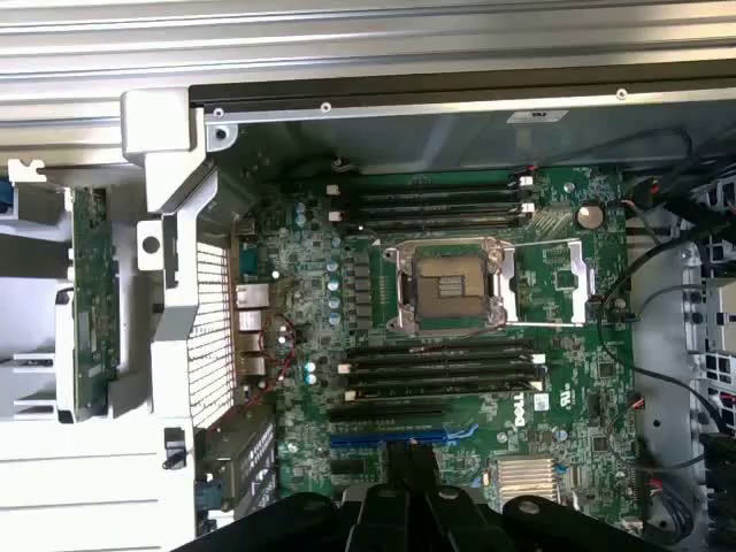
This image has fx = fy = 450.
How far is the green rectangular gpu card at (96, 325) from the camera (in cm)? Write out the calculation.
Real size ≈ 16.4 cm
Opposite edges: (95, 189), (97, 414)
Size in pixels = √((97 − 95)² + (414 − 189)²) = 225 px
Depth = focal length × real size / size in pixels = 450 × 16.4 / 225 = 32.8 cm
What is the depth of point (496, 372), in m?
0.351
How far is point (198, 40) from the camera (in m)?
0.382
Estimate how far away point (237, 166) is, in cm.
25.5
